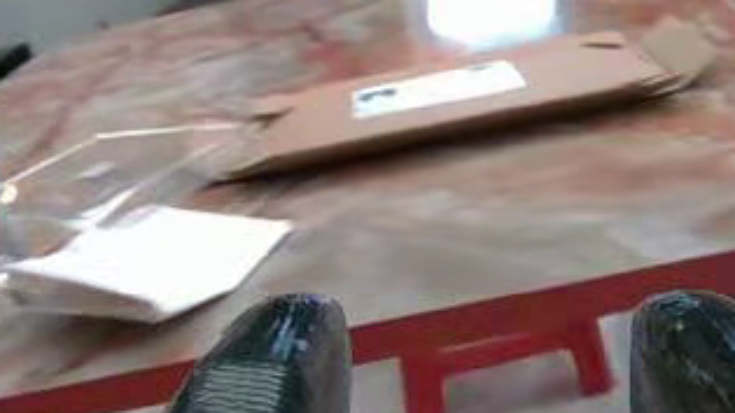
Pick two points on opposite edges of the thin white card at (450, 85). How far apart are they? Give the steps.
Physical size: about 10.4 cm
Edge pixels: (353, 105), (518, 72)
Size in the image = sqrt((518 - 353)^2 + (105 - 72)^2) = 168 px
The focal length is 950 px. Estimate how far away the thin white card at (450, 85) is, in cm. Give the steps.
Depth = focal length * physical size / size in the image = 950 * 10.4 / 168 = 58.8 cm
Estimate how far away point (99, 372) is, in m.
0.386
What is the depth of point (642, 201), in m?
0.426
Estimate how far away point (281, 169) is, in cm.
54.5
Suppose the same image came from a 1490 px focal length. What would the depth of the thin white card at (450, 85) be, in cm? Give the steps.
Depth = focal length * physical size / size in the image = 1490 * 10.4 / 168 = 92.2 cm
